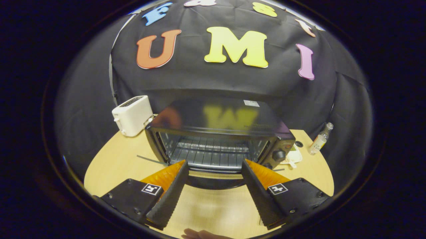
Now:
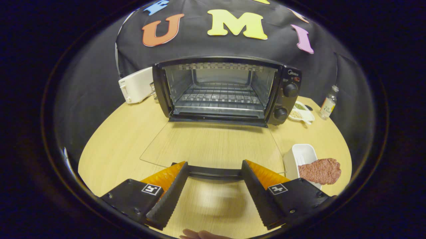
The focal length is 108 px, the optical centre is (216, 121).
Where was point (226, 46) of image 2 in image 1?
[222, 77]
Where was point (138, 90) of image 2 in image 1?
[133, 124]
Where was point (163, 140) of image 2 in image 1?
hidden
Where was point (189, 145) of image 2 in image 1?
[186, 193]
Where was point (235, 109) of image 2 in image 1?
[226, 161]
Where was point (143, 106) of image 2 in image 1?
[138, 140]
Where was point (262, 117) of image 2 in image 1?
hidden
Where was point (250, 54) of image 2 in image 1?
[247, 86]
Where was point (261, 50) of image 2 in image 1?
[259, 82]
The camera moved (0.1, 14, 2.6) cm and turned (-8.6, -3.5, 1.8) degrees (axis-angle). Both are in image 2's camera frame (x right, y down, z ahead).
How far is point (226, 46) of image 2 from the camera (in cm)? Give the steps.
In image 1: (222, 77)
Lens distortion: too large to triangulate
Depth ≈ 47.4 cm
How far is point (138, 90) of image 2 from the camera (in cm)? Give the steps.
In image 1: (133, 124)
Lens distortion: too large to triangulate
Depth ≈ 40.7 cm
